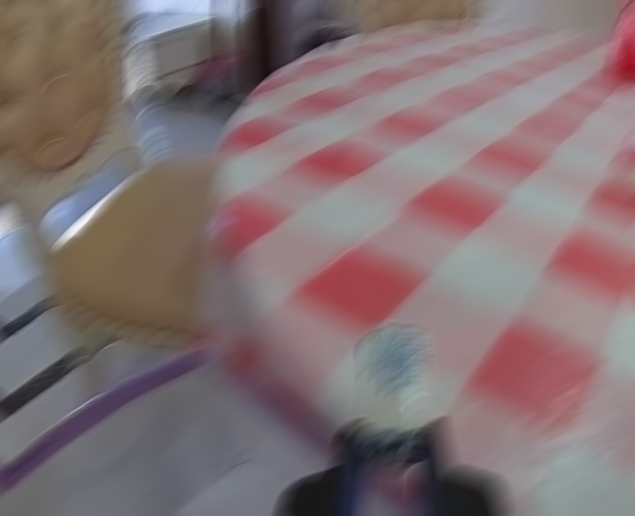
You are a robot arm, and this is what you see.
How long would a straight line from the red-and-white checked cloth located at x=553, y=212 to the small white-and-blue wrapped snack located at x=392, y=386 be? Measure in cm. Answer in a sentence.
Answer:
I get 28.4 cm.
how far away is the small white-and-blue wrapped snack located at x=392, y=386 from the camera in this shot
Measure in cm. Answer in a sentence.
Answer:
The depth is 11.9 cm.
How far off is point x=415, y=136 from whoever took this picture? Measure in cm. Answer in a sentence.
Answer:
The camera is 45.9 cm from point x=415, y=136.
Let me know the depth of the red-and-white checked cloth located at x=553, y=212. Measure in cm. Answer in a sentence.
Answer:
That's 34.3 cm.
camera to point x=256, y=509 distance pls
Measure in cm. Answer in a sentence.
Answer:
It's roughly 29.8 cm from the lens.
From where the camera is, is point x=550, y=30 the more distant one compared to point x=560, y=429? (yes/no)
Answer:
yes
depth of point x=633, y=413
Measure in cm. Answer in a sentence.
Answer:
The depth is 19.5 cm.
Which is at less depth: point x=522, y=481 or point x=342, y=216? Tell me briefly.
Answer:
Point x=522, y=481, it seems.
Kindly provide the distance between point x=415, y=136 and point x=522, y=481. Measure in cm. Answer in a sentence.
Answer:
It's about 35.4 cm.
